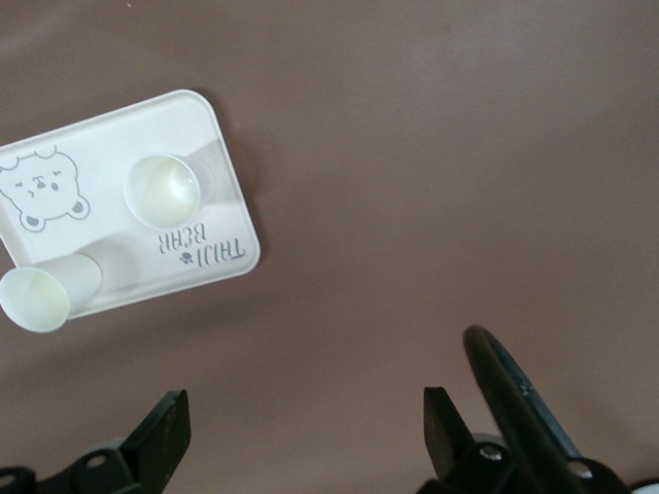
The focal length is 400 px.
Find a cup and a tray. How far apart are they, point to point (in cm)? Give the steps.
Cup: pixel (42, 292), depth ≈ 43.7 cm
Tray: pixel (63, 175), depth ≈ 47.5 cm
Difference in the image plane ≈ 13.7 cm
Depth difference = 47.5 - 43.7 = 3.8 cm
Total distance = √(difference in the image plane² + depth difference²) = √(13.7² + 3.8²) = 14.2 cm
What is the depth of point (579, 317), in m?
0.50
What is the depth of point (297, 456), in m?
0.58
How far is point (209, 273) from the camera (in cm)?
50.2
